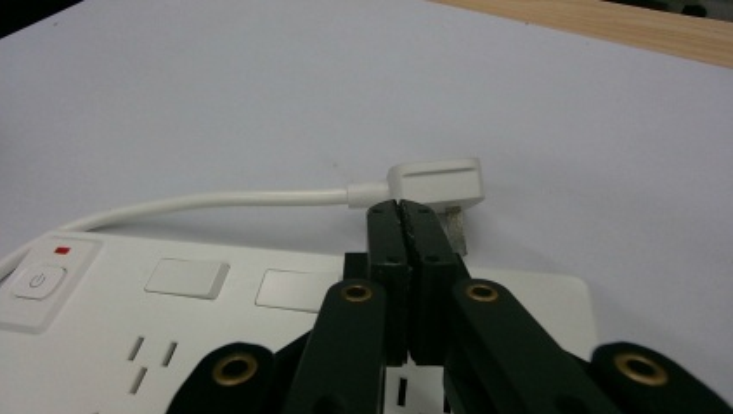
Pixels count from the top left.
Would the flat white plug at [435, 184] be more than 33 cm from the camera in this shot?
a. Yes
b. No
b. No
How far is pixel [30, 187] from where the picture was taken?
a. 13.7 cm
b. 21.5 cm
b. 21.5 cm
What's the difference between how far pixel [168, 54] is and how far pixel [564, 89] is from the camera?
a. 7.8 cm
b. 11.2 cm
a. 7.8 cm
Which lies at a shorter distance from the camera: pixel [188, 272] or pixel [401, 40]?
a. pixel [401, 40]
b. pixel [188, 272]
b. pixel [188, 272]
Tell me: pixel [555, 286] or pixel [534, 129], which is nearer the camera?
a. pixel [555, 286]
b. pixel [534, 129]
a. pixel [555, 286]
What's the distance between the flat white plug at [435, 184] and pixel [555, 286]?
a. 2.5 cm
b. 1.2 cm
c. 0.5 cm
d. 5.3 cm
d. 5.3 cm
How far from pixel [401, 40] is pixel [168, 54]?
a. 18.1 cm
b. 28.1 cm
a. 18.1 cm
